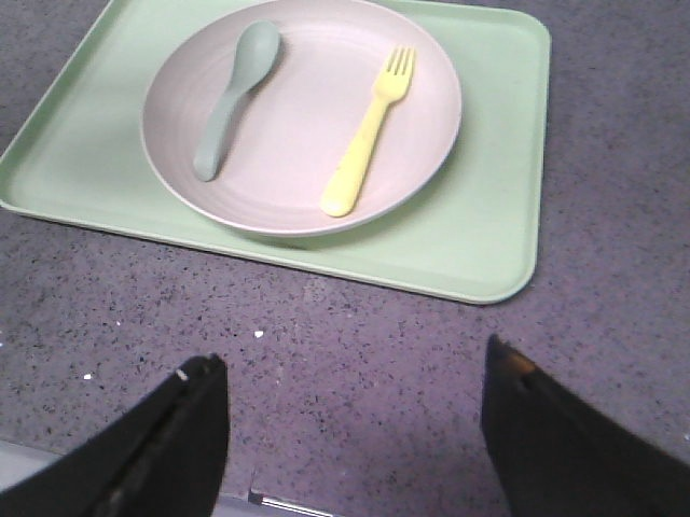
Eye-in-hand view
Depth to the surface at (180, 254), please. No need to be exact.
Depth: 352 millimeters.
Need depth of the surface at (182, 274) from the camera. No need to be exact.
About 344 millimeters from the camera.
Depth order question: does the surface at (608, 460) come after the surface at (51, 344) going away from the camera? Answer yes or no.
No.
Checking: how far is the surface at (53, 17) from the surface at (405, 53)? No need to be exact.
Around 319 millimeters.
